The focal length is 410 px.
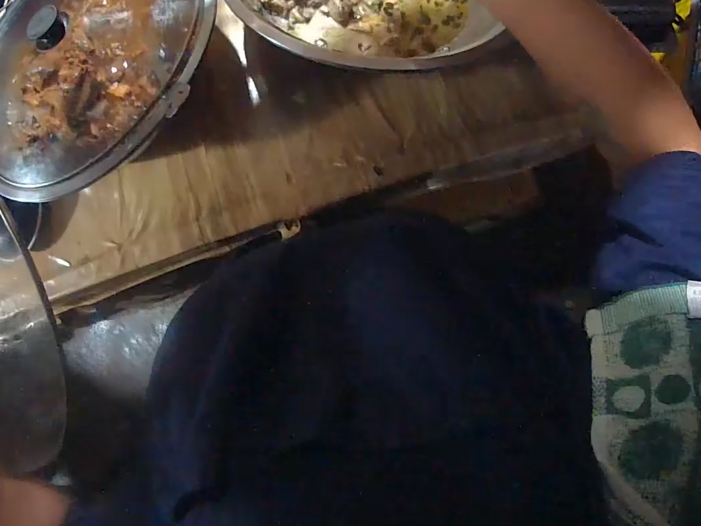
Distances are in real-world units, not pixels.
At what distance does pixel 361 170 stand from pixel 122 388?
1.49 metres

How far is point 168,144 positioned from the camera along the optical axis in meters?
0.40

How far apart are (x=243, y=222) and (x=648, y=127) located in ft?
1.20

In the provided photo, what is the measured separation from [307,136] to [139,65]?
8.08 inches

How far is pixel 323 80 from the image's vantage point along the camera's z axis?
1.348 ft

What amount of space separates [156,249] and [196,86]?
0.619ft

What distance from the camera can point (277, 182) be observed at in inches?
15.66

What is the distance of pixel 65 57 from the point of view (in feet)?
1.10

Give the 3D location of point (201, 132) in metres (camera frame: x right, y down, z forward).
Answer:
(-0.159, -0.141, 0.403)

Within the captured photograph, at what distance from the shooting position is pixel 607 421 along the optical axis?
0.474 ft

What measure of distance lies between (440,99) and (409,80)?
0.129 ft

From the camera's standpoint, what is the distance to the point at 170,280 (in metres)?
1.20

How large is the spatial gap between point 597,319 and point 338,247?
1.018 feet

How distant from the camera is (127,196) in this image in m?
0.40

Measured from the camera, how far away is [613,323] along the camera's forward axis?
18.0 centimetres

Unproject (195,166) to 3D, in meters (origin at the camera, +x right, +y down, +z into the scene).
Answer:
(-0.164, -0.103, 0.402)

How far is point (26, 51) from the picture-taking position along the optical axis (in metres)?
0.33

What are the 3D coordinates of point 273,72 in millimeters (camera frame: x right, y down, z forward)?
(-82, -211, 411)
